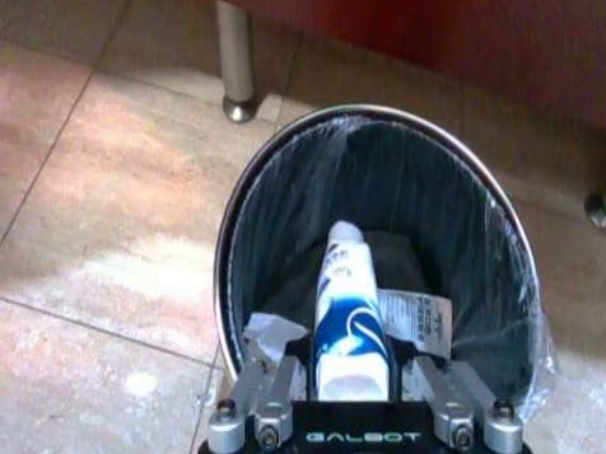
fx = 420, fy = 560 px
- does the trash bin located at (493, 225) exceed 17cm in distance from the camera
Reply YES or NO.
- YES
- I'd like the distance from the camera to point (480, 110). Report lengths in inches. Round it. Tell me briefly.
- The z-distance from the camera to point (480, 110) is 28in.
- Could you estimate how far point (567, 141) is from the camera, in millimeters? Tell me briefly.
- The z-distance from the camera to point (567, 141) is 700mm.
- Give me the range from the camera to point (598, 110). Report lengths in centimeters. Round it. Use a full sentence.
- From where the picture was taken, point (598, 110) is about 44cm away.
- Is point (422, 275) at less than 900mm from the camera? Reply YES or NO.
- YES
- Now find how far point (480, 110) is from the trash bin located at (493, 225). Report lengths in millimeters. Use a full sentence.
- The distance of the trash bin located at (493, 225) from point (480, 110) is about 448mm.
